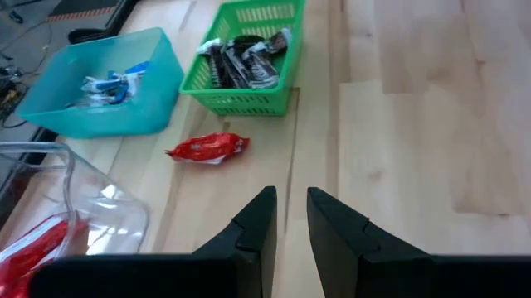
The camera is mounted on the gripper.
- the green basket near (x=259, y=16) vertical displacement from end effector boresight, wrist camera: Up by 0.100 m
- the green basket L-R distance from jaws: Left by 0.022 m
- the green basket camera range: 0.341 m
